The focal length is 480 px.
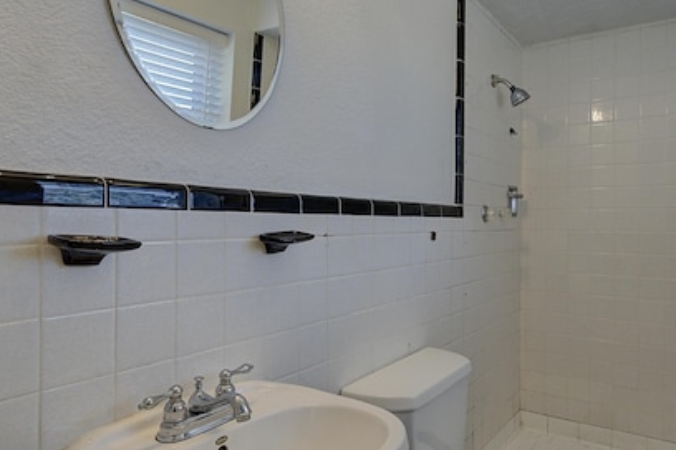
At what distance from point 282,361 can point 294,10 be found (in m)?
0.89

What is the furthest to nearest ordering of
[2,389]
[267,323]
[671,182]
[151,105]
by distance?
1. [671,182]
2. [267,323]
3. [151,105]
4. [2,389]

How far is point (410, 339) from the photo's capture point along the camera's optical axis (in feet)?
5.49

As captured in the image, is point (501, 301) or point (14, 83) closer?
point (14, 83)

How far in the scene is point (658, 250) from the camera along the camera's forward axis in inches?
89.7

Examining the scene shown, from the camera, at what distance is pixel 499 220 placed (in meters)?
2.37

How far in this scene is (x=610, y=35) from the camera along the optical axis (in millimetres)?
2408

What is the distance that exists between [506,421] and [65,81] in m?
2.48

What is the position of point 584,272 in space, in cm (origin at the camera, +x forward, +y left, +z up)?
(248, -132, -25)

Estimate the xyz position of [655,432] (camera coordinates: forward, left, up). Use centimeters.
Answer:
(228, -157, -102)

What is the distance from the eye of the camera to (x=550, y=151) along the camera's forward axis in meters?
2.58

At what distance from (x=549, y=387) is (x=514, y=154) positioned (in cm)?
129

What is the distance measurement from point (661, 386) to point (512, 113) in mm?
1567

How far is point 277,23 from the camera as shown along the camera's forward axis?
47.3 inches

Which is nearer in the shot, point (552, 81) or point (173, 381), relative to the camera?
point (173, 381)

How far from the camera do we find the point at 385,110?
1.56m

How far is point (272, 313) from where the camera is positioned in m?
1.18

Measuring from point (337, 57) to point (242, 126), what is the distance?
415 millimetres

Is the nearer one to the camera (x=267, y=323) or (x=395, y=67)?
(x=267, y=323)

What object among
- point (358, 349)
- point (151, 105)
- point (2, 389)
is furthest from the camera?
point (358, 349)

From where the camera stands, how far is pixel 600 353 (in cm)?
244

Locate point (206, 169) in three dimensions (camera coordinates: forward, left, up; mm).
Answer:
(1052, 275, 118)

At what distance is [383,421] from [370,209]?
2.23 ft
